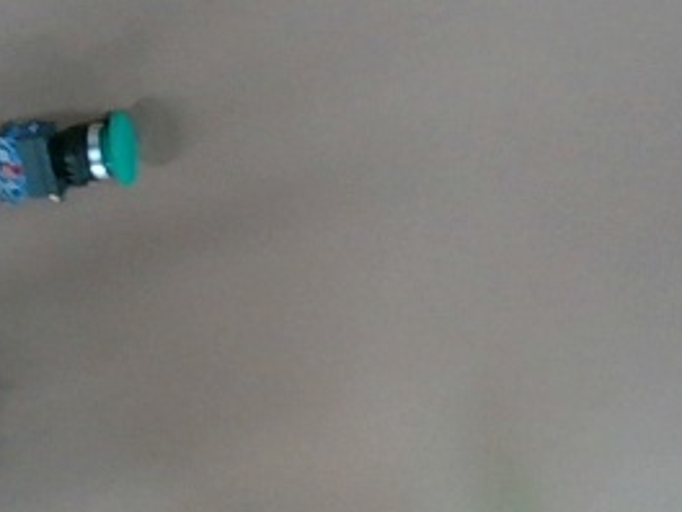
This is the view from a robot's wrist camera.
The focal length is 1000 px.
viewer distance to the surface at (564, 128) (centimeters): 54.9
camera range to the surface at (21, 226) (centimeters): 54.0
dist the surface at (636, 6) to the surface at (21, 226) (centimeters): 34.8
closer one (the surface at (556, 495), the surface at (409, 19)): surface at (409, 19)
